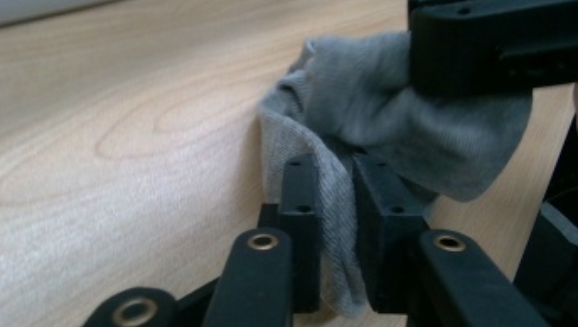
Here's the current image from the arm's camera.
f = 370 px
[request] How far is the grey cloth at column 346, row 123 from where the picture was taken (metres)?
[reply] about 0.099 metres
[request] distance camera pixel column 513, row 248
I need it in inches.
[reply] about 6.5 inches
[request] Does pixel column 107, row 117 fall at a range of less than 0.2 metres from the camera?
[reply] yep
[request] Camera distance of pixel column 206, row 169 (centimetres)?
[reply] about 13.1 centimetres
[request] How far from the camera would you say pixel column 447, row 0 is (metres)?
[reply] about 0.089 metres
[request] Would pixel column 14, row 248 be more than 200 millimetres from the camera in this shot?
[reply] nope
